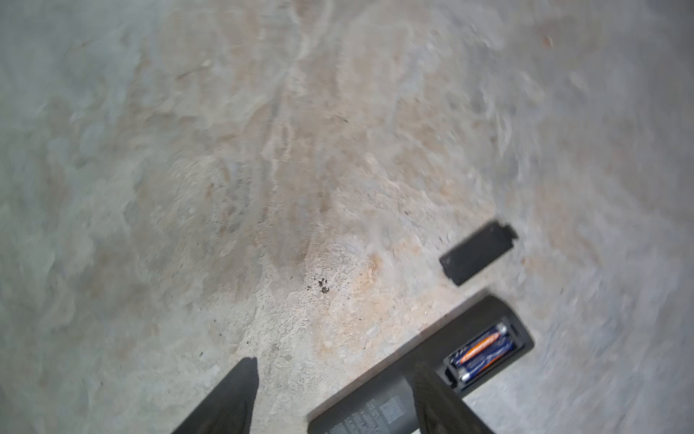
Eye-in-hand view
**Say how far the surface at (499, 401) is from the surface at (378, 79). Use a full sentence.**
The direct distance between the surface at (499, 401) and the surface at (378, 79) works out to 26.2 centimetres.

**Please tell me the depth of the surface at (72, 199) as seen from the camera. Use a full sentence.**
The distance from the camera to the surface at (72, 199) is 21.6 centimetres.

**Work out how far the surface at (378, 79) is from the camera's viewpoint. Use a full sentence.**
The surface at (378, 79) appears at a camera distance of 20.6 centimetres.

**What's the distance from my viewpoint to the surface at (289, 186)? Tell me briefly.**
The surface at (289, 186) sits 20.6 centimetres from the camera.

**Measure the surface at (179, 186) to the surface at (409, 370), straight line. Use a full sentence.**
The straight-line distance between the surface at (179, 186) and the surface at (409, 370) is 23.6 centimetres.

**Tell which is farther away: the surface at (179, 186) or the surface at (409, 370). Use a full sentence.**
Of the two, the surface at (179, 186) and the surface at (409, 370), the farther is the surface at (179, 186).

